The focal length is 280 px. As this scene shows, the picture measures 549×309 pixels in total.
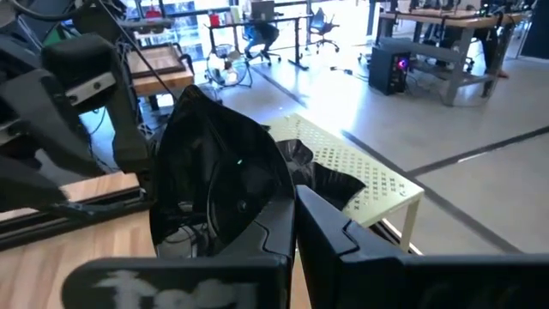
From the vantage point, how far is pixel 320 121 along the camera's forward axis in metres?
2.939

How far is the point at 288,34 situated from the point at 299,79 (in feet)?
4.194

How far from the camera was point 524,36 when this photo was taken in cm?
411.1

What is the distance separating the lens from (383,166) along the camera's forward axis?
16.41 inches

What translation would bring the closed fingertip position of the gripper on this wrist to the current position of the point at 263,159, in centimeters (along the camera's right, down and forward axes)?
(-1.5, -1.6, 1.5)

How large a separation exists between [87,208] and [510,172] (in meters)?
2.536

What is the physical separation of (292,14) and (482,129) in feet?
10.933

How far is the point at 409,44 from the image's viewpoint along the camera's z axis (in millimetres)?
3350

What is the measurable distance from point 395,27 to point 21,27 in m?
4.343

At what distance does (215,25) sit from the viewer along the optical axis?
402.9cm

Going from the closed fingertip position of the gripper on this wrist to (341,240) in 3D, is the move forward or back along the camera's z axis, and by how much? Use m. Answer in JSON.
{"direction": "back", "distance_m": 0.045}

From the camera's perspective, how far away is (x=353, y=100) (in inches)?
132.87

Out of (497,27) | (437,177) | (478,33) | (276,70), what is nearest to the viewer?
(437,177)

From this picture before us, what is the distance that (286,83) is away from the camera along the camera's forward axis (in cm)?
407.8

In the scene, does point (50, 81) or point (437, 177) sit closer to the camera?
point (50, 81)

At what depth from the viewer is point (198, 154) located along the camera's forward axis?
0.142 metres

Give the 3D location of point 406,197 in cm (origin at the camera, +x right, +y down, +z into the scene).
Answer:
(17.1, 5.8, 35.6)

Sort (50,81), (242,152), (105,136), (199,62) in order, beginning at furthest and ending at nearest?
1. (199,62)
2. (105,136)
3. (50,81)
4. (242,152)

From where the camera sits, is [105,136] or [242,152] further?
[105,136]

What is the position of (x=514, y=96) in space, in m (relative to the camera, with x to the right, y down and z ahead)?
(2.752, -0.641, 3.138)

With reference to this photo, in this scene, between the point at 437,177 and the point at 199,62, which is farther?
the point at 199,62

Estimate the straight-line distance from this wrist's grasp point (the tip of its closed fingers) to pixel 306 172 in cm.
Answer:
26.5

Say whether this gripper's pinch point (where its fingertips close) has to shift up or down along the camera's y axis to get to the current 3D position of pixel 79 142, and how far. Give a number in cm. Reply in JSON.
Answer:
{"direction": "up", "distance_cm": 2.4}

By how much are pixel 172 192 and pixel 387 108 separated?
3284 mm

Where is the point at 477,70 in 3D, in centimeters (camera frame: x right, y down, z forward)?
(256.7, -102.9, 345.8)

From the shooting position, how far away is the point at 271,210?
0.266 ft
